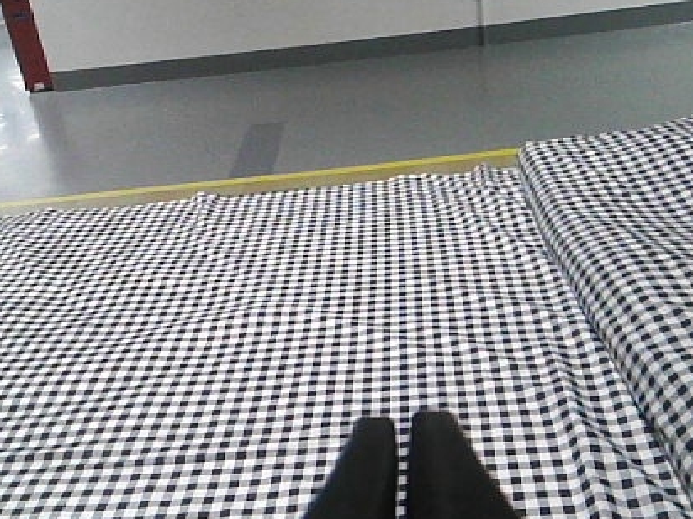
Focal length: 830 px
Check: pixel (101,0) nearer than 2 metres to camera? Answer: No.
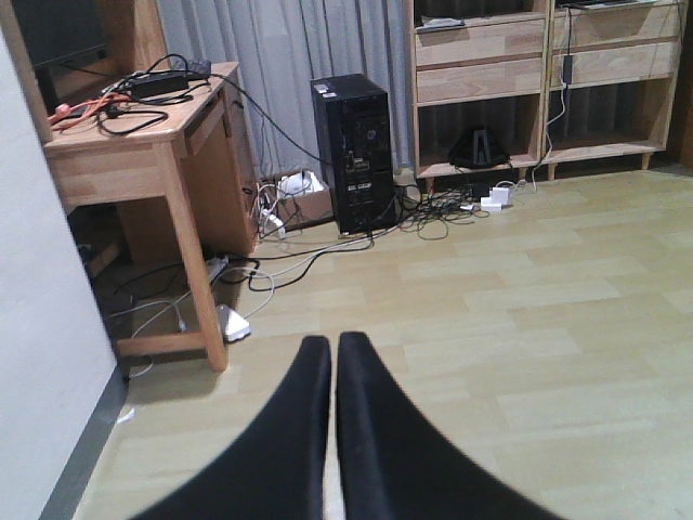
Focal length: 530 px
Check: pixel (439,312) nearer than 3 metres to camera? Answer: Yes.
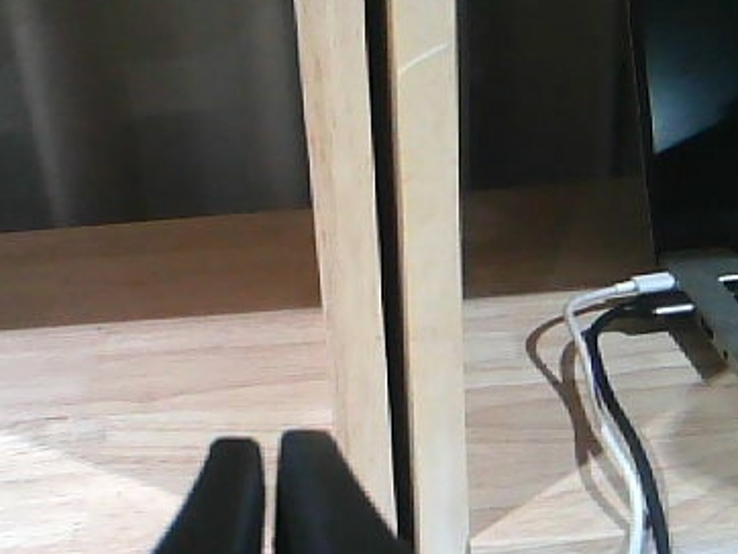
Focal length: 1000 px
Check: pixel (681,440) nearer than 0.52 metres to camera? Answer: Yes.
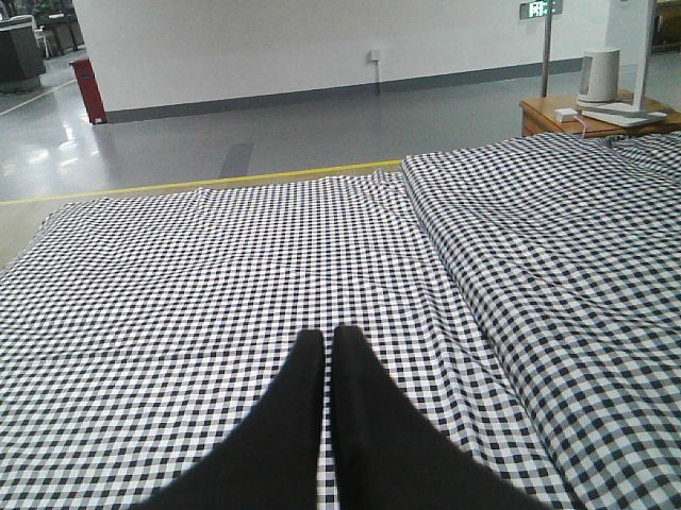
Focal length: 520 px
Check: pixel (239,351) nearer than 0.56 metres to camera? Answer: No.
